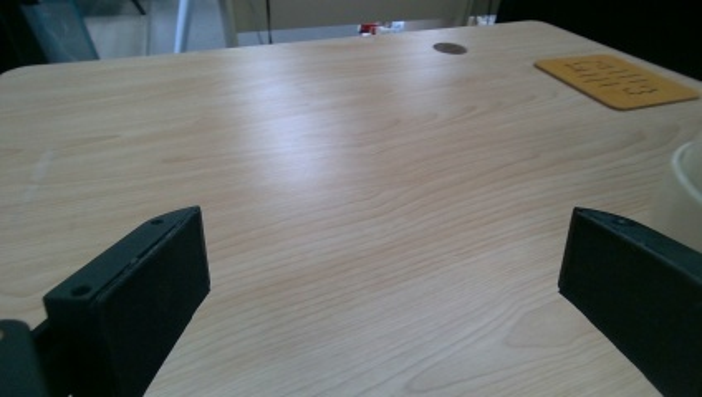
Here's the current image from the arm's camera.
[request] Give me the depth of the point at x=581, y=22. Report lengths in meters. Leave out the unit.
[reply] 1.262
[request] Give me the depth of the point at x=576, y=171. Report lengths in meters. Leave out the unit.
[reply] 0.303
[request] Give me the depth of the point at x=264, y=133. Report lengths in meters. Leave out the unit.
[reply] 0.327
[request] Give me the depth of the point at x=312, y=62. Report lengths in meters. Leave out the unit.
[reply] 0.456
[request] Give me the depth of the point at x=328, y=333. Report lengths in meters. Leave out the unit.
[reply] 0.187
